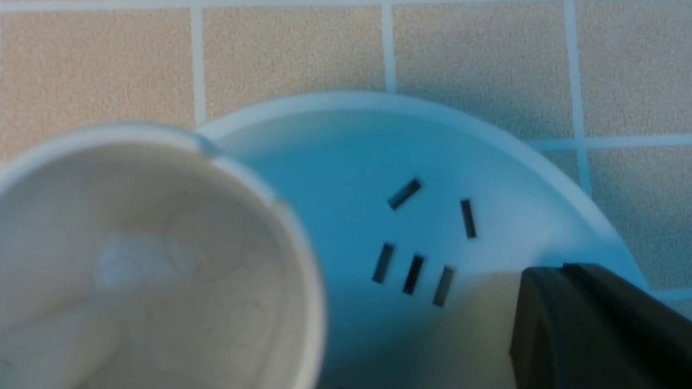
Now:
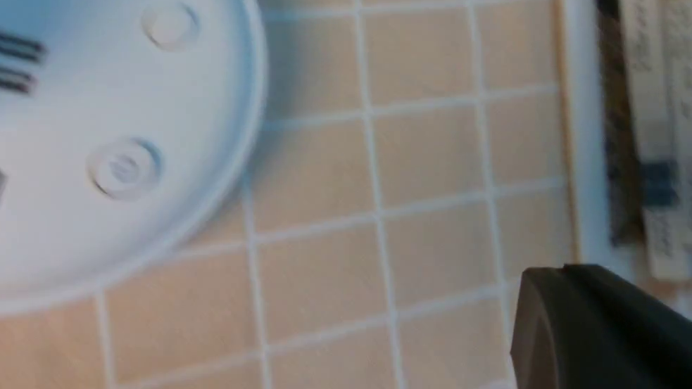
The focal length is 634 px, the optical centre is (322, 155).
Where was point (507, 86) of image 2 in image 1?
out of view
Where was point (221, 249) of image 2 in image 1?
out of view
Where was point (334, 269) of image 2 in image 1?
out of view
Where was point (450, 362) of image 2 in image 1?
out of view
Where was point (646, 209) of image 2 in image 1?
out of view
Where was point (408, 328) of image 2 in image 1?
out of view
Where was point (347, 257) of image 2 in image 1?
out of view
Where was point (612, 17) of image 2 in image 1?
out of view
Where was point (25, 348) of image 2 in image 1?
out of view
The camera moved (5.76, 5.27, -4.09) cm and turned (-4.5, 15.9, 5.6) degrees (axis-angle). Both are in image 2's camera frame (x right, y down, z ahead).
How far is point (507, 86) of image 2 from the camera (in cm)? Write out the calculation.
Match in image 1: out of view, so can't triangulate
Depth by eye ≈ 23.8 cm
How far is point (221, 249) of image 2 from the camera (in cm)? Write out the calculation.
Match in image 1: out of view, so can't triangulate
Depth by eye ≈ 19.8 cm
